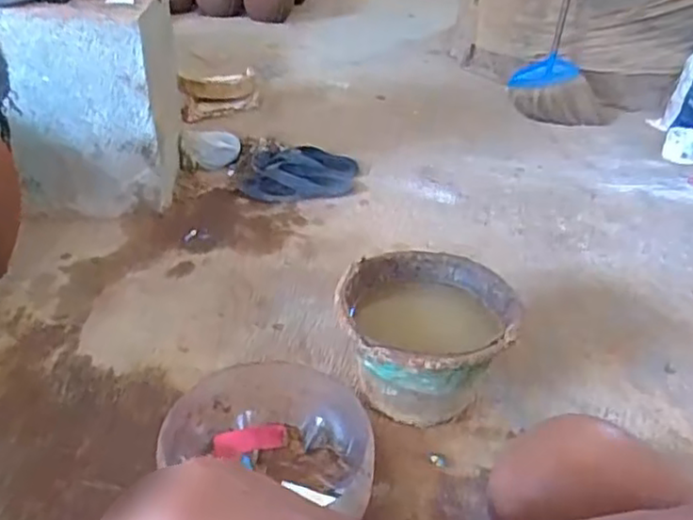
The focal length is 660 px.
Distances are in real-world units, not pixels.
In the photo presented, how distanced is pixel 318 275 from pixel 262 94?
959mm

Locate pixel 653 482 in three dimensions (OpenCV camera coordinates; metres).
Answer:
(0.183, 0.133, 0.403)

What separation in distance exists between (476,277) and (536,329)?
0.640 ft

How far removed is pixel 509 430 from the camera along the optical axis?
0.934m

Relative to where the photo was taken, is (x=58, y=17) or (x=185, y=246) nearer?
(x=58, y=17)

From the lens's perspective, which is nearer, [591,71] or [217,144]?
[217,144]

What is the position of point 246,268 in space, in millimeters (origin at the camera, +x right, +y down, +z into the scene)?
(-187, 16, 1224)

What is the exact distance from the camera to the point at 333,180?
4.942 feet

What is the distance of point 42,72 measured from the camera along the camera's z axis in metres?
1.211

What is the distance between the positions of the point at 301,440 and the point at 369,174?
875 mm

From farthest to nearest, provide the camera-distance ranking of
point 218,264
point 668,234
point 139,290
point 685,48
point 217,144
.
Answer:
point 685,48 > point 217,144 > point 668,234 > point 218,264 > point 139,290

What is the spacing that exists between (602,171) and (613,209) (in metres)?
0.216

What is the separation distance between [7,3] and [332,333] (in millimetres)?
826

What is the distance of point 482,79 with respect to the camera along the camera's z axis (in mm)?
2245

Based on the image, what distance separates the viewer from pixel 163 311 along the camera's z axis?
1078mm

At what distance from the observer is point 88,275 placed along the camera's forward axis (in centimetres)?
121.0

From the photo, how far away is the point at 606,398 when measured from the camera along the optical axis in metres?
1.005

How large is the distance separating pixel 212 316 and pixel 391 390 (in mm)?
370

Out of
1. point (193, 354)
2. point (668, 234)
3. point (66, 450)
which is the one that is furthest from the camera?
point (668, 234)

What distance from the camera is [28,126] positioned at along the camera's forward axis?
1.274 meters

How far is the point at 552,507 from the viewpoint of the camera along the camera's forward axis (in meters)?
0.404

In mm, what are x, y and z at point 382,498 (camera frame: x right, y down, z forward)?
(45, 299, 837)

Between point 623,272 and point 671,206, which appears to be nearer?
point 623,272
